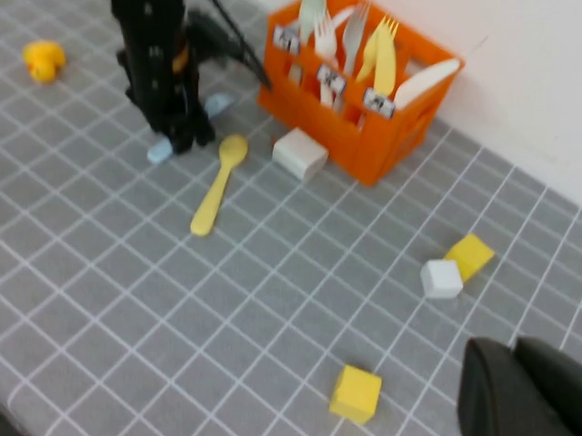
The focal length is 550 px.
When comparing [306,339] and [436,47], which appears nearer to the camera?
[306,339]

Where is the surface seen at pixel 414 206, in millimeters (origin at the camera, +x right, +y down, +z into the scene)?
(152, -28, 668)

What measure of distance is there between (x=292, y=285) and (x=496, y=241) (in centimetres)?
26.2

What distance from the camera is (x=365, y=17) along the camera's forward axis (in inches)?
22.90

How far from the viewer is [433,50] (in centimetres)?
65.2

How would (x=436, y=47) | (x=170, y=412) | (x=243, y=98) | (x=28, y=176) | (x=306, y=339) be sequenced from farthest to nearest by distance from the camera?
(x=243, y=98) > (x=436, y=47) > (x=28, y=176) > (x=306, y=339) > (x=170, y=412)

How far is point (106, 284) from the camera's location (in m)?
0.545

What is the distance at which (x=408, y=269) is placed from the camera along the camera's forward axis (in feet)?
2.022

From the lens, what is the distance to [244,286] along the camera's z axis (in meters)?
0.569

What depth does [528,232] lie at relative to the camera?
67.8 cm

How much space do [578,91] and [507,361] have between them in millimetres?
632

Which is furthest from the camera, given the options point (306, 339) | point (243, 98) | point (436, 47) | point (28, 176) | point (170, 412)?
point (243, 98)

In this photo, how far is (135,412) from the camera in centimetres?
48.4

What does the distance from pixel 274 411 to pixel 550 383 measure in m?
0.433

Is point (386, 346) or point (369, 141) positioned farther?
point (369, 141)

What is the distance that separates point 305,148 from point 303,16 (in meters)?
0.154

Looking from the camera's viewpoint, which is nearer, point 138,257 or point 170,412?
point 170,412

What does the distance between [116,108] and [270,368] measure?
36.6 cm

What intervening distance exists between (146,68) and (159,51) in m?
0.025

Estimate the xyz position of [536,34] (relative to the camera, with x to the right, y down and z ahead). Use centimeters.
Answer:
(27.8, -22.1, 62.5)

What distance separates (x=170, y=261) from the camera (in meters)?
0.570

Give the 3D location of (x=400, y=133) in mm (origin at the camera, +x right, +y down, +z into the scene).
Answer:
(124, -108, 616)

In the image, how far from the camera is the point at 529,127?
2.284 feet
